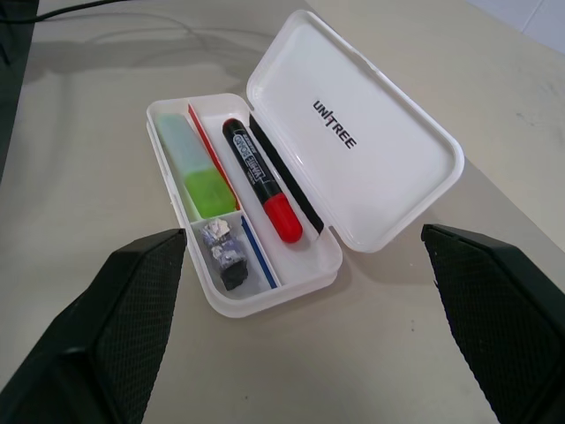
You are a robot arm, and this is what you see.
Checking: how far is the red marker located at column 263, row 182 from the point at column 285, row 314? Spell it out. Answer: Ten centimetres
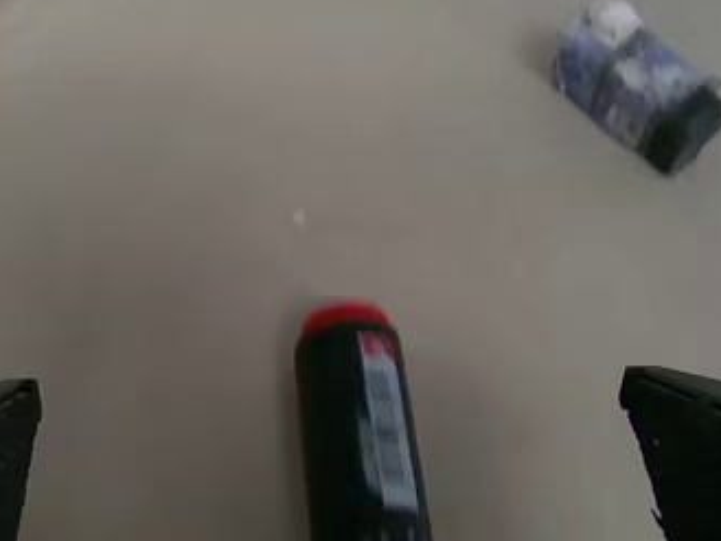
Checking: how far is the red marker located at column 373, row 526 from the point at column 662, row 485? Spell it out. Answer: Five centimetres
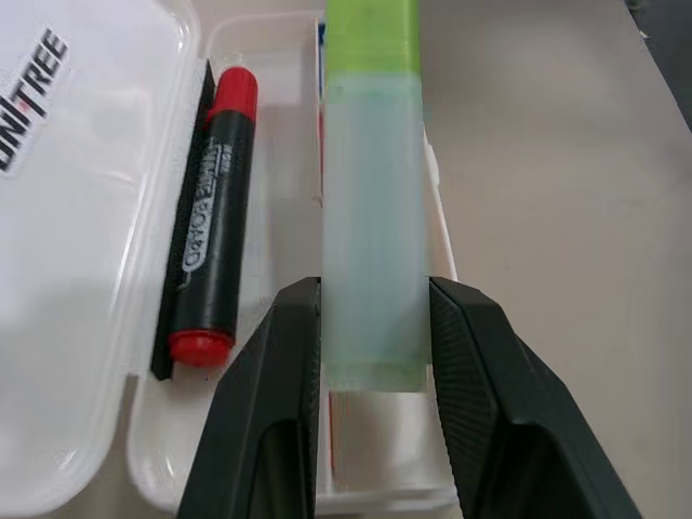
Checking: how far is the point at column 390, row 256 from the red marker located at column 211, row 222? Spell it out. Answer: Six centimetres
